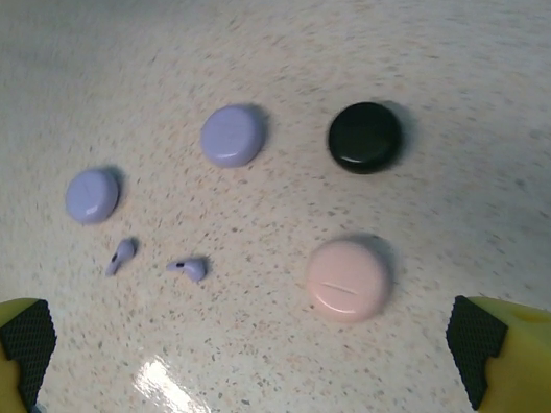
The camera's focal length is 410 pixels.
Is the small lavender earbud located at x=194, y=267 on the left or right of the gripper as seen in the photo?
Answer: left
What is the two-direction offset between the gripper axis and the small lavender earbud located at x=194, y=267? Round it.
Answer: left by 4cm and down by 12cm
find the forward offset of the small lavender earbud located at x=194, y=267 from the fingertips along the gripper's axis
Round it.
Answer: 16cm
